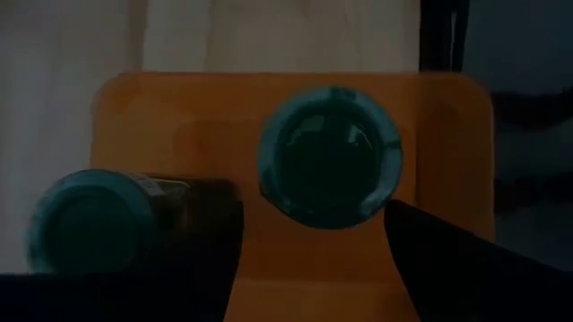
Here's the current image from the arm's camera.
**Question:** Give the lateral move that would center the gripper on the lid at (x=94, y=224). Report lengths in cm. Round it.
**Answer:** 7 left

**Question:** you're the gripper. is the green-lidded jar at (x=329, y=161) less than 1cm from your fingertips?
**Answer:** no

